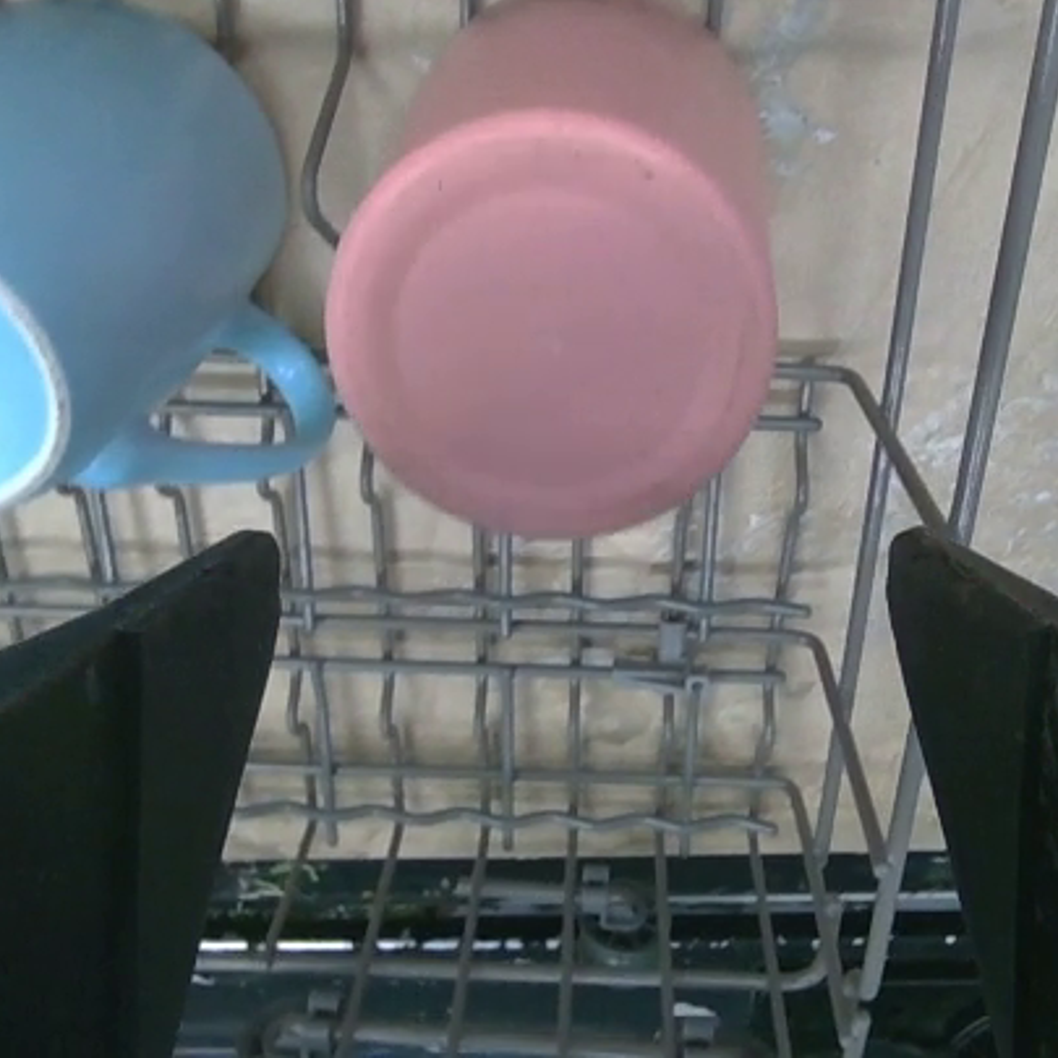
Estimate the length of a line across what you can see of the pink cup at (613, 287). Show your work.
Real span ≈ 5.6 cm
Edges: (386, 169), (769, 368)
Apparent span = √((769 - 386)² + (368 - 169)²) = 432 px
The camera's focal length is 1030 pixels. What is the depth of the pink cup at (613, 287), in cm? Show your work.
Depth = focal length · real span / apparent span = 1030 · 5.6 / 432 = 13.4 cm
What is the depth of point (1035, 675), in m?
0.10
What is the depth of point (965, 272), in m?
0.27
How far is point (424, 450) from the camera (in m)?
0.14
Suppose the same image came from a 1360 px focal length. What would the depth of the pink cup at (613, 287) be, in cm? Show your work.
Depth = focal length · real span / apparent span = 1360 · 5.6 / 432 = 17.6 cm
